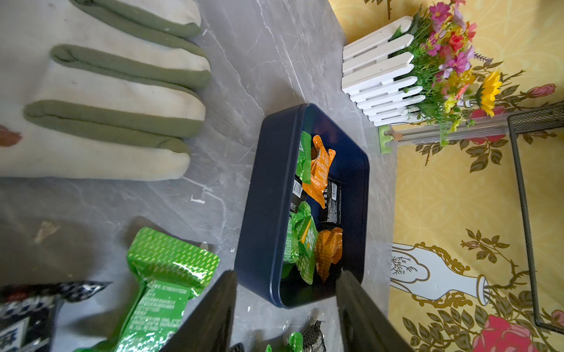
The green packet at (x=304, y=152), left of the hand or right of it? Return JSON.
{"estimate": "right"}

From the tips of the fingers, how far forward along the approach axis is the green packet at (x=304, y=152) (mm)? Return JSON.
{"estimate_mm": 175}

